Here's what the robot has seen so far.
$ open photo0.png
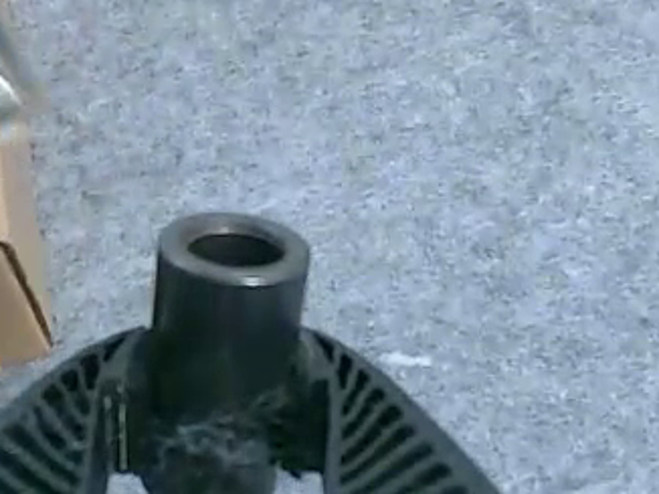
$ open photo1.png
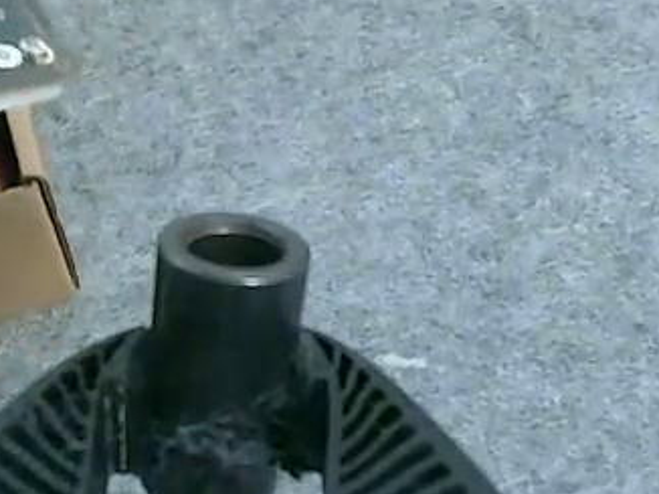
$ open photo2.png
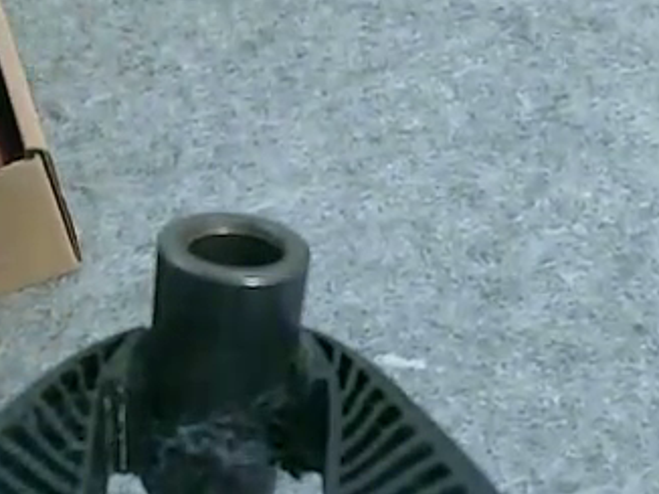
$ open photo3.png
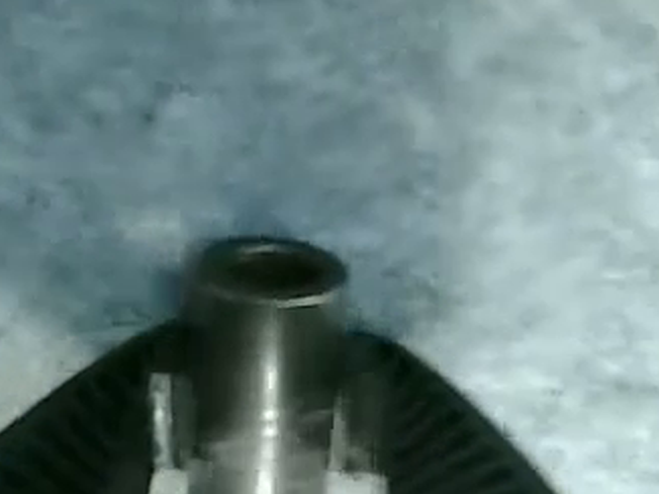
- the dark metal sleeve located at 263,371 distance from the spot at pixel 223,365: 0.5 cm
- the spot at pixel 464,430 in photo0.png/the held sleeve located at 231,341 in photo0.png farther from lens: the spot at pixel 464,430 in photo0.png
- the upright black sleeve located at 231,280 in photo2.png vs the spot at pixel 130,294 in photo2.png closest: the upright black sleeve located at 231,280 in photo2.png
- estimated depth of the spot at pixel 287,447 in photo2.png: 11.0 cm
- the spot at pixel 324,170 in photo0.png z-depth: 27.7 cm
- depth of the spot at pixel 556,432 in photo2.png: 23.2 cm
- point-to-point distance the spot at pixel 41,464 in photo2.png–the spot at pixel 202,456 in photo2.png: 1.9 cm
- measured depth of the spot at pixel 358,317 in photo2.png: 24.9 cm
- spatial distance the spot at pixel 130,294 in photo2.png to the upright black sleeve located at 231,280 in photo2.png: 15.8 cm
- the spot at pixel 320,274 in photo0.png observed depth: 25.6 cm
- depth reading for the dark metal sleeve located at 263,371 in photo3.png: 10.3 cm
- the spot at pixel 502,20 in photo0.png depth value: 31.3 cm
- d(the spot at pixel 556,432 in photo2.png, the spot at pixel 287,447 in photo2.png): 13.8 cm
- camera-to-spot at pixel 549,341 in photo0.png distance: 24.5 cm
